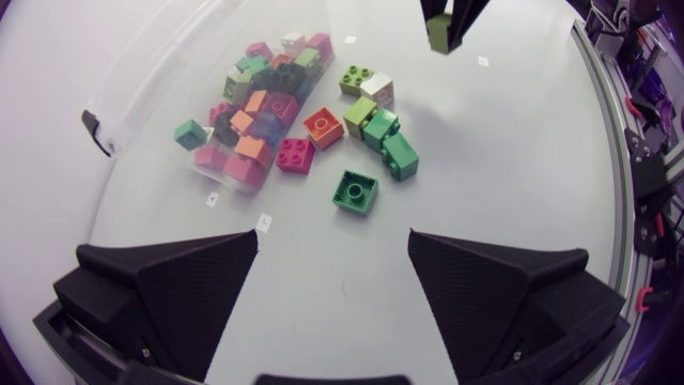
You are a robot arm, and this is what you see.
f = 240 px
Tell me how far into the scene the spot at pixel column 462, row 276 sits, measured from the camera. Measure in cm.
Roughly 6.2cm.
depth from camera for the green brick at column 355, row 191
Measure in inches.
The green brick at column 355, row 191 sits about 8.6in away.
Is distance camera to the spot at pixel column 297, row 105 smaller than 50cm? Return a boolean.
True
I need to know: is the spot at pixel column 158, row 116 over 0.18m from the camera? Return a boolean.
False
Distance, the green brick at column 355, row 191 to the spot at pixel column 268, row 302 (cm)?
My estimate is 13.9cm.
